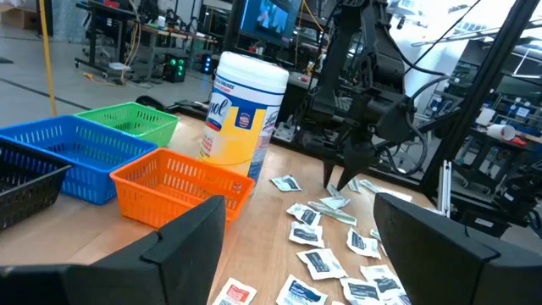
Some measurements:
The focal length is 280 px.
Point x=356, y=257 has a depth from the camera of 39 centimetres.
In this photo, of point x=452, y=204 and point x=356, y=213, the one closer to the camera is point x=356, y=213.
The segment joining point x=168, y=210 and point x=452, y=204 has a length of 73 centimetres.
